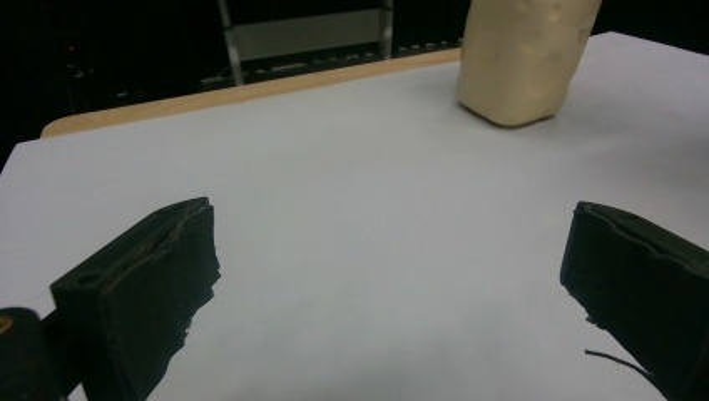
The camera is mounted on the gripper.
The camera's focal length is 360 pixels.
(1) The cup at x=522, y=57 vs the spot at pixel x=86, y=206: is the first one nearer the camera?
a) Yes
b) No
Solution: b)
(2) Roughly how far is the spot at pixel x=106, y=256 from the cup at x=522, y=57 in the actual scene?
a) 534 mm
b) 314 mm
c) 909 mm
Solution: b)
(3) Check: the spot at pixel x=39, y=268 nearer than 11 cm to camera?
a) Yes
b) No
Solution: b)
